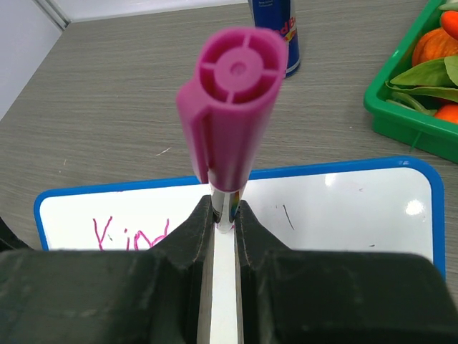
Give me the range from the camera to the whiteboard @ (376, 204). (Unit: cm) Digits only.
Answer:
17.2
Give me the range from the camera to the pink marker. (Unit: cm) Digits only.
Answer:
4.5
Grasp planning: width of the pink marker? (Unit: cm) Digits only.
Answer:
1.7
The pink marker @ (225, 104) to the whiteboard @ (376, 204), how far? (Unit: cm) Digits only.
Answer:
15.9
